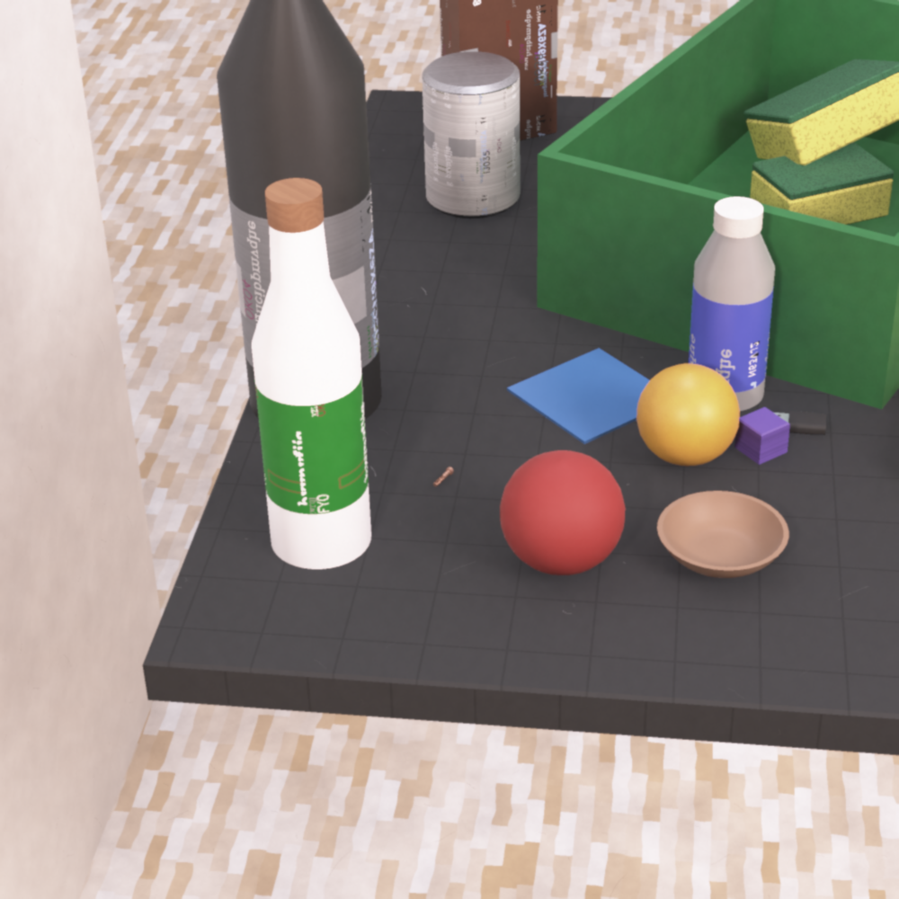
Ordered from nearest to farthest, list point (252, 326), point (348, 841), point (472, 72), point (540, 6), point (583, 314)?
1. point (252, 326)
2. point (583, 314)
3. point (472, 72)
4. point (540, 6)
5. point (348, 841)

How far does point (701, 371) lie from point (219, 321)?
65.01 inches

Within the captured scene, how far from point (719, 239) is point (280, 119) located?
0.286 m

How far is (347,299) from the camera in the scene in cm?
115.0

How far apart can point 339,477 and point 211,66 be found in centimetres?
255.6

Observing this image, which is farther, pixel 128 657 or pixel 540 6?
pixel 128 657

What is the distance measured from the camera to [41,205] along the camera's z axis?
1.596 meters

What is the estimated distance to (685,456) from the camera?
3.705ft

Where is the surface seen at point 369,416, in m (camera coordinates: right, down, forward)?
(-0.052, -0.022, 1.212)

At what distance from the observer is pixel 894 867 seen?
181.5 centimetres

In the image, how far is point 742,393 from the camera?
1199 mm

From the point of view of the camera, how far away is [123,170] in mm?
3115

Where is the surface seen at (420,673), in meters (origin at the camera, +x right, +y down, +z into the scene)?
(-0.016, 0.122, 1.005)

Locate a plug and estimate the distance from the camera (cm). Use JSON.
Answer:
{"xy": [805, 422], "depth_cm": 118.1}

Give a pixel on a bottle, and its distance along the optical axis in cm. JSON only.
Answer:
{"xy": [309, 392], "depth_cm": 101.1}

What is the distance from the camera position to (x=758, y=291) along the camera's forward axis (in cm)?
115.8

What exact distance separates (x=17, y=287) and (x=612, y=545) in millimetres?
703

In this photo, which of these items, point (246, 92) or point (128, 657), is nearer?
point (246, 92)

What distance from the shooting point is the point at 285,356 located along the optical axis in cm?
100.2
